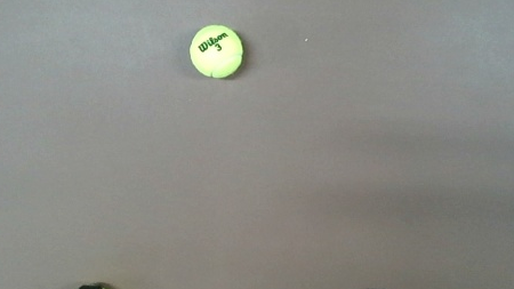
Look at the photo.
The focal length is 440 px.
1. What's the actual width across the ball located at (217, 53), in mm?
68mm or so.
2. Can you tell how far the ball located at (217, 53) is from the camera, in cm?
Looks like 56.4cm.
